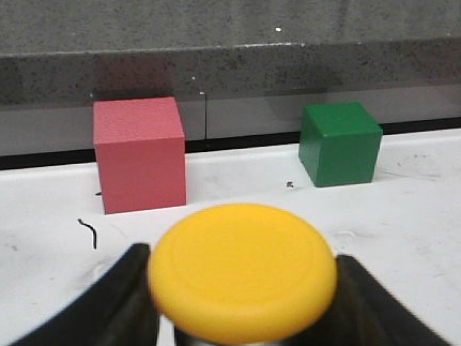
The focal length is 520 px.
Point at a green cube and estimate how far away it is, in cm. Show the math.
Location: (340, 137)
Endpoints: (299, 146), (380, 141)
Apparent size = √((380 − 299)² + (146 − 141)²) = 81 px
Physical size ≈ 6.7 cm
Depth = focal length × physical size ÷ apparent size = 520 × 6.7 ÷ 81 = 43.0 cm
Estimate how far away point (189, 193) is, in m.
0.402
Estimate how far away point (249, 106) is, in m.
0.440
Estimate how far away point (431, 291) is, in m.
0.327
